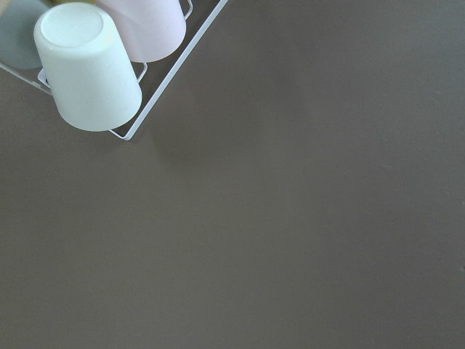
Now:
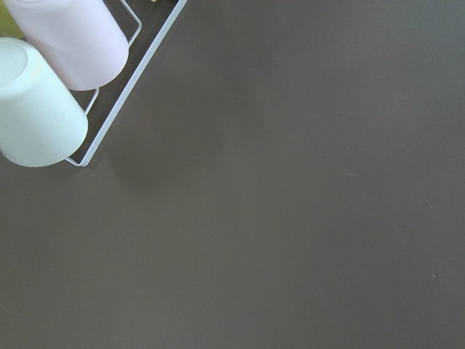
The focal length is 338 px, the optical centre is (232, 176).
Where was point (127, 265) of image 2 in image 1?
[162, 238]
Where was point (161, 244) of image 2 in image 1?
[197, 220]
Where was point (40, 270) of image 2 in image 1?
[77, 237]
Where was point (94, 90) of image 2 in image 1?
[144, 66]
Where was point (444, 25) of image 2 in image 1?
out of view
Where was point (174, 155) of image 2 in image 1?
[215, 135]
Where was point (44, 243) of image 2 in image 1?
[83, 210]
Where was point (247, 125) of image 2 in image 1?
[288, 111]
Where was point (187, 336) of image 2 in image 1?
[215, 310]
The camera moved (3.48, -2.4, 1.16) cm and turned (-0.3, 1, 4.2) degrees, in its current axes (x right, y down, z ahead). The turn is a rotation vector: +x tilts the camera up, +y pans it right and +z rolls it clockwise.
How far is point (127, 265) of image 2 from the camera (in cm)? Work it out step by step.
In image 1: (162, 238)
Lens distortion: small
With the camera's turn undone = (162, 238) rotated by (0.3, -1, -4.2) degrees = (161, 242)
Shift in x = 161 − 127 = 34 px
Pixels from centre = 161 − 232 = -71 px
Depth = (focal length × move right − pixels from centre × move ahead) ÷ shift = (338 × 3.48 − (-71) × 1.16) ÷ 34 = (1176.24 − (-82.36)) ÷ 34 = 1258.6 ÷ 34 = 37.0 cm
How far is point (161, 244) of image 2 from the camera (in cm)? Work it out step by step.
In image 1: (197, 220)
Lens distortion: small
With the camera's turn undone = (197, 220) rotated by (0.3, -1, -4.2) degrees = (194, 221)
Shift in x = 194 − 161 = 33 px
Pixels from centre = 194 − 232 = -38 px
Depth = (focal length × move right − pixels from centre × move ahead) ÷ shift = (338 × 3.48 − (-38) × 1.16) ÷ 33 = (1176.24 − (-44.08)) ÷ 33 = 1220.32 ÷ 33 = 37.0 cm
